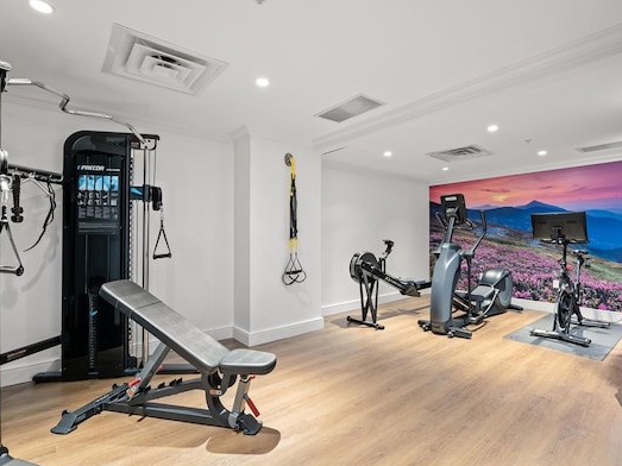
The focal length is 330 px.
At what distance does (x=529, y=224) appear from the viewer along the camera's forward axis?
18.6 ft

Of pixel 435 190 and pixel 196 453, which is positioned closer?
pixel 196 453

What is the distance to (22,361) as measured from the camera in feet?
10.1

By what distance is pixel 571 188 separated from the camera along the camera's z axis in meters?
5.17

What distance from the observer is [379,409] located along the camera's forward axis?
2.45 metres

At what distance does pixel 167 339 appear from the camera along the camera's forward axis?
2.18 metres

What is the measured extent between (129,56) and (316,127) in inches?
78.6

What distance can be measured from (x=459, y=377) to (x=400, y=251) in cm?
387

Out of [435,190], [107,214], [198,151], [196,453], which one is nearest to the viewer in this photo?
[196,453]

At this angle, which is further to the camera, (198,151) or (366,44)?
(198,151)

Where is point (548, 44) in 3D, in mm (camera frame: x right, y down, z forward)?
(1608, -1272, 2124)

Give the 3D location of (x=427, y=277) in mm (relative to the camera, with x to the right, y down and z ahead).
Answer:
(2629, 999, 7202)

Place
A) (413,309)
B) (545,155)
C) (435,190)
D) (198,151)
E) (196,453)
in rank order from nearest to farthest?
(196,453) → (198,151) → (545,155) → (413,309) → (435,190)

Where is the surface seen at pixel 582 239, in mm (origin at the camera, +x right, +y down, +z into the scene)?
(3464, 82, 3982)

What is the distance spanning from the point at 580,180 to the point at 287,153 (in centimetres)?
475

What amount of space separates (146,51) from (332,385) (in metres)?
3.00

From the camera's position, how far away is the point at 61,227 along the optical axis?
3.27 m

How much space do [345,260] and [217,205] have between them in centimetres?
255

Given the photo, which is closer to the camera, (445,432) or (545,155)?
(445,432)

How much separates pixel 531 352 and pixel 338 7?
12.8 ft

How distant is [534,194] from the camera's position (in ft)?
18.4

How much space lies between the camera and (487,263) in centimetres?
628

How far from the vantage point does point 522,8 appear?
70.8 inches
